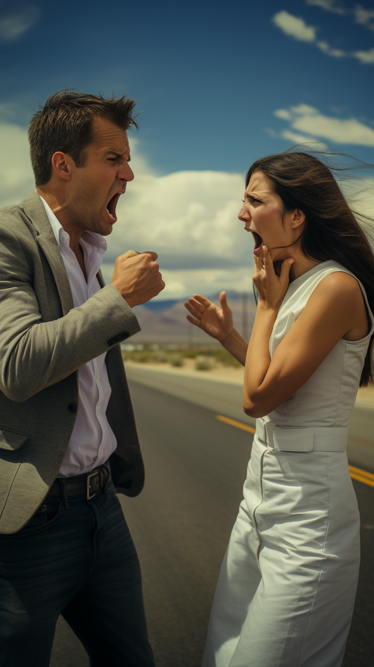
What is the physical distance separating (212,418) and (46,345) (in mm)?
9562

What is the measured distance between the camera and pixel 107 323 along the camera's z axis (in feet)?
5.17

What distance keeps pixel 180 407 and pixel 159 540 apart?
318 inches

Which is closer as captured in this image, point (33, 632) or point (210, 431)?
point (33, 632)

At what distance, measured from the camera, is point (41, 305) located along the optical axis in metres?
1.68

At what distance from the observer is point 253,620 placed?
175 centimetres

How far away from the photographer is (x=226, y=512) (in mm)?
5082

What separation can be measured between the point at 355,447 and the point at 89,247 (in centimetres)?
686

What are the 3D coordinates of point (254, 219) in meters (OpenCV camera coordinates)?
(0.28, -0.48, 2.12)

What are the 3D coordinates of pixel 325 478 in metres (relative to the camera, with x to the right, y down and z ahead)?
(0.50, 0.52, 1.81)

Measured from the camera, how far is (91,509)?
6.22ft

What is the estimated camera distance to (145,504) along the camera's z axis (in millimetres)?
5441

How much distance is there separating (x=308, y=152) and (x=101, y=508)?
176cm

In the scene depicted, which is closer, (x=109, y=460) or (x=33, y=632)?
(x=33, y=632)

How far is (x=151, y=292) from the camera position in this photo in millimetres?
1729

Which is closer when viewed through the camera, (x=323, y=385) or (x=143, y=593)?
(x=323, y=385)

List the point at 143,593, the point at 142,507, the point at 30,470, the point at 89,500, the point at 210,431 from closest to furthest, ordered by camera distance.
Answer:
1. the point at 30,470
2. the point at 89,500
3. the point at 143,593
4. the point at 142,507
5. the point at 210,431

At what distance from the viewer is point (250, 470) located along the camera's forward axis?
2.08 m

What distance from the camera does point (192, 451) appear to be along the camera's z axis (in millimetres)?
7727

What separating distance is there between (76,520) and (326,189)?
1.64 meters

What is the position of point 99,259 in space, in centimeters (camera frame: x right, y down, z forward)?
(-39, -33, 225)

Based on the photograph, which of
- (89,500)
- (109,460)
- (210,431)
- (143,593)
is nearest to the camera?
(89,500)

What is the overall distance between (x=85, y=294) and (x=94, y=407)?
458 mm
